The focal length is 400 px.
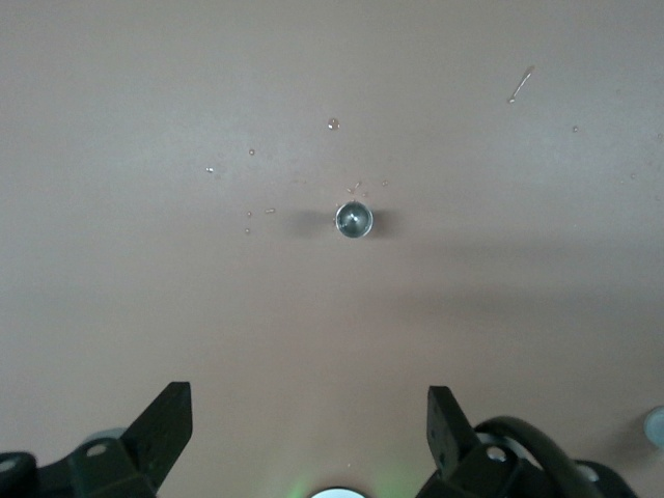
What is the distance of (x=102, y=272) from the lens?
2.201 ft

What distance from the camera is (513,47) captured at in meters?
0.595

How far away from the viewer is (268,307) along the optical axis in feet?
2.201

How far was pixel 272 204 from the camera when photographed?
64.3 centimetres

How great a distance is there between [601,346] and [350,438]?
453 mm

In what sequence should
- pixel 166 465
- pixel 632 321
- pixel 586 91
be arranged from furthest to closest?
pixel 632 321
pixel 586 91
pixel 166 465

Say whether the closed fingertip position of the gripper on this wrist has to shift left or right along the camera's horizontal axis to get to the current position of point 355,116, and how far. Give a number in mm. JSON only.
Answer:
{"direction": "right", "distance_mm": 41}

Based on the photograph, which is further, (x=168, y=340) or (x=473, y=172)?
(x=168, y=340)

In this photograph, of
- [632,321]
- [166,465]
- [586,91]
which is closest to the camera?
[166,465]

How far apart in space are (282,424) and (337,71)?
23.39 inches

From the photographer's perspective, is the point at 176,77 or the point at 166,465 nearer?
the point at 166,465

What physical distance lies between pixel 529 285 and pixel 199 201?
552 mm

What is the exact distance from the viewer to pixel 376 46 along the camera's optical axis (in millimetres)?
600

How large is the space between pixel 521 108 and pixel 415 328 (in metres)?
0.382

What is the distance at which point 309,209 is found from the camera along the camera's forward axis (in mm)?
643

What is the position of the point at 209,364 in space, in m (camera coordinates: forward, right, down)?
(0.691, -0.217, 0.192)

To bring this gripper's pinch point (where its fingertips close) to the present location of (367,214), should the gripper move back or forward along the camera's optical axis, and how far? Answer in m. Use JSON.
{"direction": "forward", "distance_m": 0.374}

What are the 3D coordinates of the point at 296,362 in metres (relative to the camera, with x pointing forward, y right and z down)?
(0.685, -0.066, 0.186)

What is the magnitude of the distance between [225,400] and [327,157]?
0.452 meters

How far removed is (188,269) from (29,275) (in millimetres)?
276

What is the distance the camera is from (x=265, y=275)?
0.663 m

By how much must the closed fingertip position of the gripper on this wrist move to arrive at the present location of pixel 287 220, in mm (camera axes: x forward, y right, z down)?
(482, -66, -115)

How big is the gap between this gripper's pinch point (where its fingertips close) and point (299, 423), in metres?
0.591

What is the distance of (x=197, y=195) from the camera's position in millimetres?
645

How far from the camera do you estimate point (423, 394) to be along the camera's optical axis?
2.254ft

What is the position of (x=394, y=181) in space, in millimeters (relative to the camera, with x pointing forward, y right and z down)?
(632, 93, -114)
